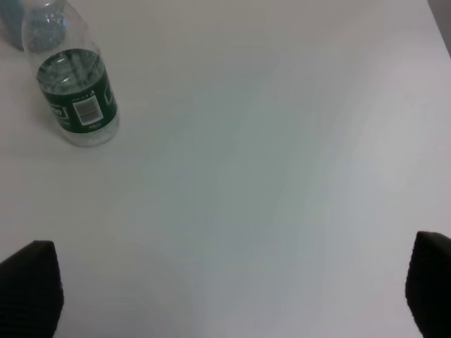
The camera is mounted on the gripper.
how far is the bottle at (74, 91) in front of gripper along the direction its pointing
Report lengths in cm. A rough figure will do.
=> ~24cm
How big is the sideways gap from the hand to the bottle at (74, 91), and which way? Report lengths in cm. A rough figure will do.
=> left by 12cm
